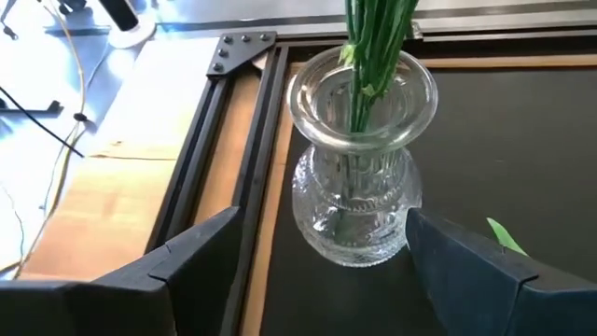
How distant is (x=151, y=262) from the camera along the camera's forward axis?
0.215ft

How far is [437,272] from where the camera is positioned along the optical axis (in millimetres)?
86

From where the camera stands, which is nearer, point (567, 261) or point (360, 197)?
point (360, 197)

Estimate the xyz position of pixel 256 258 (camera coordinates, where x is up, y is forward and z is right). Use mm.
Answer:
(-62, 215, -31)

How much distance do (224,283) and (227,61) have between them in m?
0.254

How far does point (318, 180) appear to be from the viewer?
138 mm

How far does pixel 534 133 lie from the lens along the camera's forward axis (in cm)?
23.6

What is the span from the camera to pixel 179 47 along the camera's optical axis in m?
0.340

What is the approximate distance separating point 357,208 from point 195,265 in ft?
0.281

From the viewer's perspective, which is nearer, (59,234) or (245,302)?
(245,302)

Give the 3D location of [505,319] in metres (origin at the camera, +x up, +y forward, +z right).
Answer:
(-0.031, 0.062, 0.043)

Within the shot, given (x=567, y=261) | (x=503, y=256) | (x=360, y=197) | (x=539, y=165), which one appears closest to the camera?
(x=503, y=256)

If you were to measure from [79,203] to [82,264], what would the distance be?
2.46 inches

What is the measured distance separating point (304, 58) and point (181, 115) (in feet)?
0.438

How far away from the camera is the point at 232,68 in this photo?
28.9cm

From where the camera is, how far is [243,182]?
0.233 metres

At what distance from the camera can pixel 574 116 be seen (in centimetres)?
23.9
